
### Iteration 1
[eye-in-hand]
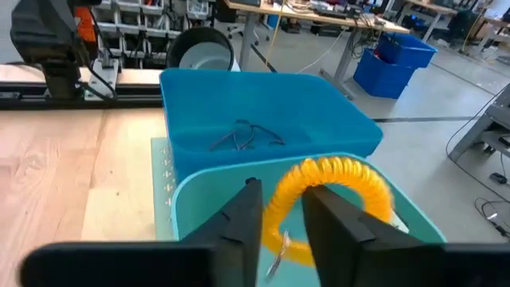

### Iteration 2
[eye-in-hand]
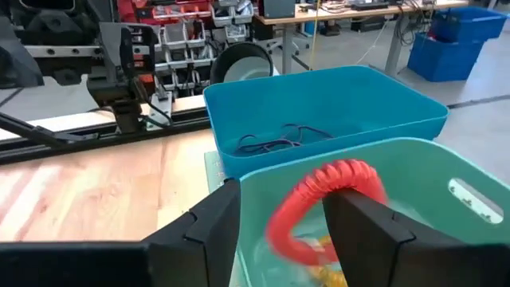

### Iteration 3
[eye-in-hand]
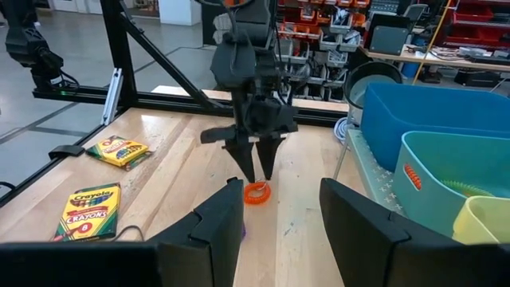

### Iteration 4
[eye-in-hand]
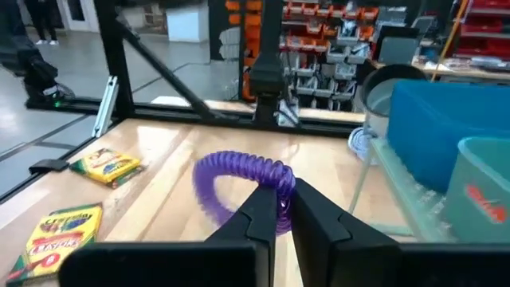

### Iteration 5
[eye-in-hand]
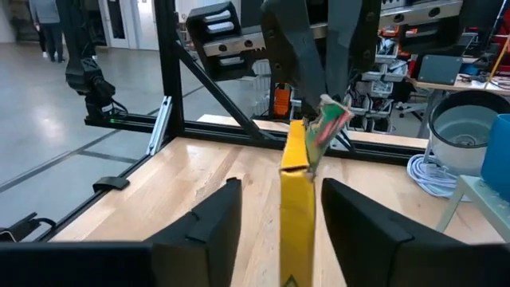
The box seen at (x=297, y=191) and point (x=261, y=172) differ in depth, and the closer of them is the box seen at (x=297, y=191).
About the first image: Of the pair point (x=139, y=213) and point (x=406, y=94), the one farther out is point (x=406, y=94).
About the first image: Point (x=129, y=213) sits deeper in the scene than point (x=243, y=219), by 0.277 metres.
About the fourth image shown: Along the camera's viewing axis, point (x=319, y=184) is 0.457 metres out.
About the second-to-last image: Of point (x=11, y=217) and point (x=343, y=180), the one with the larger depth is point (x=343, y=180).
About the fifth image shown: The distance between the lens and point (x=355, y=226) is 0.076 metres.
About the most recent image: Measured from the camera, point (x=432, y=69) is 1.828 metres away.
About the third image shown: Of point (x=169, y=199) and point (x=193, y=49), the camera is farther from point (x=193, y=49).
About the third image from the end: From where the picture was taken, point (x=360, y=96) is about 0.541 metres away.
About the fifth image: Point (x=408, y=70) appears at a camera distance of 1.984 metres.
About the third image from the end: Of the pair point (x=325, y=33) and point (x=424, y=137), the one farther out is point (x=325, y=33).
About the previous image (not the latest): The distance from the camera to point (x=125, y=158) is 0.484 metres.
